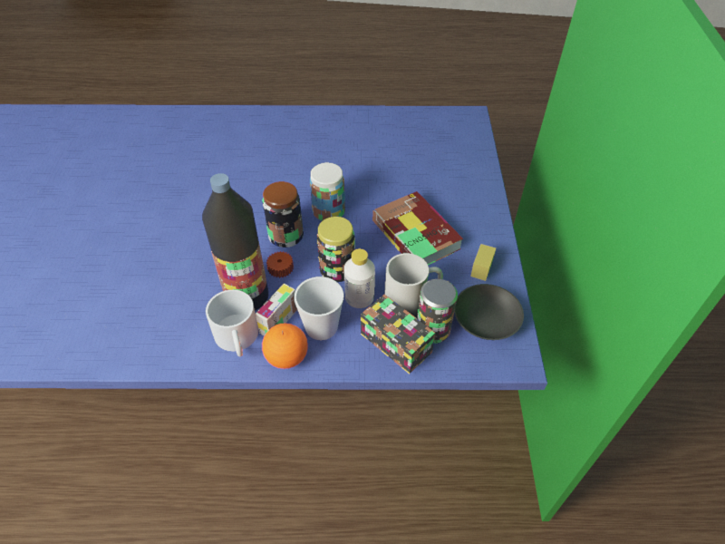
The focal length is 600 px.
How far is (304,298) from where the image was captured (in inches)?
44.66

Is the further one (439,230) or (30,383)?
(439,230)

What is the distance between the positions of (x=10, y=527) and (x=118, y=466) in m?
0.31

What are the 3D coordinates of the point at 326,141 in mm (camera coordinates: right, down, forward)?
(-92, -333, 1532)

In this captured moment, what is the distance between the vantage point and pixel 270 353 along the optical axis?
1062 mm

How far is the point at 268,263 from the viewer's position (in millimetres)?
1241

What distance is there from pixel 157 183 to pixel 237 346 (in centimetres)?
56.7

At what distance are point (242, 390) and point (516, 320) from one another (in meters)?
1.07

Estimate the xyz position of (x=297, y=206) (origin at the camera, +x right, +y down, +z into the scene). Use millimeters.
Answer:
(-133, -135, 1229)

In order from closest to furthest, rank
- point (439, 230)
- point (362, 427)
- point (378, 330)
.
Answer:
point (378, 330), point (439, 230), point (362, 427)

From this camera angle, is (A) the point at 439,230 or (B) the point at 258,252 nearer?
(B) the point at 258,252

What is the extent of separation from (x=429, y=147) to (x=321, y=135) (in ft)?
0.92

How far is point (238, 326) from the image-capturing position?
1.08 meters

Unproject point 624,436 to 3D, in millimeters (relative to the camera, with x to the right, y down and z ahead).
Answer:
(806, 505, 1838)

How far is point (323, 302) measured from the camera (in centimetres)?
116.2

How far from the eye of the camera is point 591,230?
4.343 feet

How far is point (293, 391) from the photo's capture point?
193.4 centimetres

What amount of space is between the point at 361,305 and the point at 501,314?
279 millimetres

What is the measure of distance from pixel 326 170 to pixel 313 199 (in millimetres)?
74

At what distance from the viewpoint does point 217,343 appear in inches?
44.81

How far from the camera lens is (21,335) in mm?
1154

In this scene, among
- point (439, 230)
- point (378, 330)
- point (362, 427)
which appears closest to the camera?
point (378, 330)
